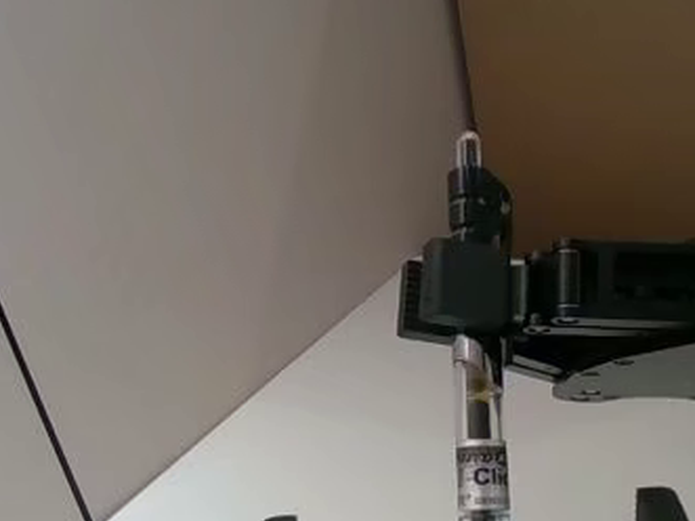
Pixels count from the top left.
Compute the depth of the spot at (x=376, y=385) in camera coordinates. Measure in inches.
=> 24.8 inches, roughly.
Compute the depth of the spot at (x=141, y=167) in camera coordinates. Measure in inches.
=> 21.8 inches, roughly.
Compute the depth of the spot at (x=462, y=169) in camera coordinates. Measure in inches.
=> 8.1 inches, roughly.
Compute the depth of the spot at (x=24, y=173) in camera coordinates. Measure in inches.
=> 19.2 inches, roughly.
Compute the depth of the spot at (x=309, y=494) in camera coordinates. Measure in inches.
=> 20.5 inches, roughly.
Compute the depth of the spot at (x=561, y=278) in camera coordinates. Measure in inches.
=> 7.2 inches, roughly.
